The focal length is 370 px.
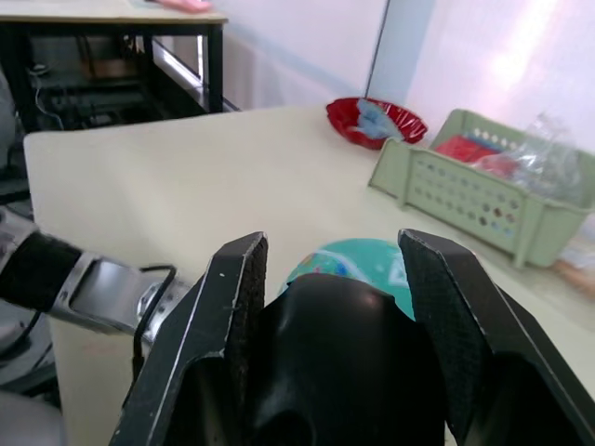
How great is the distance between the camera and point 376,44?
1012mm

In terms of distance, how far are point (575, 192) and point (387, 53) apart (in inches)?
25.15

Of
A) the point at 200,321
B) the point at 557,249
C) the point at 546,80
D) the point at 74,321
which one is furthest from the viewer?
the point at 546,80

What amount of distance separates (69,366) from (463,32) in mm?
930

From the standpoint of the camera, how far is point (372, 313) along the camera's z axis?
78 millimetres

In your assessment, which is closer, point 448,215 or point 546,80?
point 448,215

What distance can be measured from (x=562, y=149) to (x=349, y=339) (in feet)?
1.967

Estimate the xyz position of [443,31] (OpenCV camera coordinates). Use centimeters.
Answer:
(34.2, -43.8, 83.8)

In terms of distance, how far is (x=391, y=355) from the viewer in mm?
72

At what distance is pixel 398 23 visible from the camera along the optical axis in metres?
0.935

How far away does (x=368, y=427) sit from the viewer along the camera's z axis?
0.202ft

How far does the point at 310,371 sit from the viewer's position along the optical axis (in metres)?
0.066

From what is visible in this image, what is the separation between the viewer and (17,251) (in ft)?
0.922

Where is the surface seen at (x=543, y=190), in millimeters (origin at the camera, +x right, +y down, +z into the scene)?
(352, -41, 514)

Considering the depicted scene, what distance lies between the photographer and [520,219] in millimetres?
505

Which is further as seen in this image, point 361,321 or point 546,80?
point 546,80

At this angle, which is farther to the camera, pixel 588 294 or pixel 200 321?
pixel 588 294

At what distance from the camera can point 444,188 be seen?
22.21 inches

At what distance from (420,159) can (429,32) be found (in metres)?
0.481

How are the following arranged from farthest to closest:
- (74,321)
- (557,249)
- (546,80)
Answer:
(546,80), (557,249), (74,321)

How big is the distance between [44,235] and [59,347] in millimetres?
135

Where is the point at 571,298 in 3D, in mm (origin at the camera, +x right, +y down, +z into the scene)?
(379, 109, 495)

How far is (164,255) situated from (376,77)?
81.3 cm
